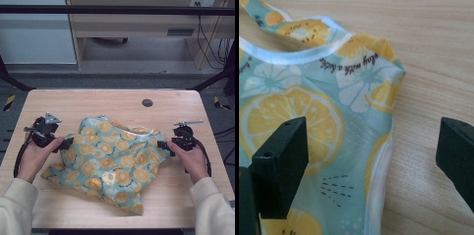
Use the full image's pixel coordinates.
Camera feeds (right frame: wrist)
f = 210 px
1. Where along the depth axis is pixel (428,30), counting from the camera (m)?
0.156 m
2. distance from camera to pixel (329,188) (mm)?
105 mm
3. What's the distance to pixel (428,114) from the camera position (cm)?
13.3 cm
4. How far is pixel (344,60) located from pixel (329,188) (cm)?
8.6 cm
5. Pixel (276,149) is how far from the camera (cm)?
7.3 cm
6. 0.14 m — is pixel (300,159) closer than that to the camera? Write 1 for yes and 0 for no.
1
